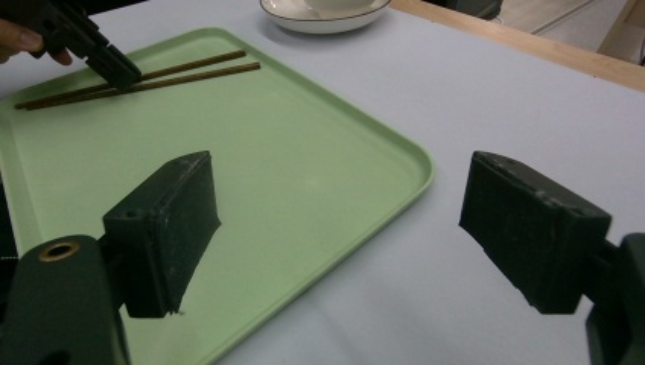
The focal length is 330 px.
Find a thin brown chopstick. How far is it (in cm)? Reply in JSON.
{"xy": [233, 55], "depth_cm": 39.4}
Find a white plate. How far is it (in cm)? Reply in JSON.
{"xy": [335, 23], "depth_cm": 40.3}
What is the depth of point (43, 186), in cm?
26.8
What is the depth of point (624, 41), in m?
1.17
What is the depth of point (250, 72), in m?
0.37
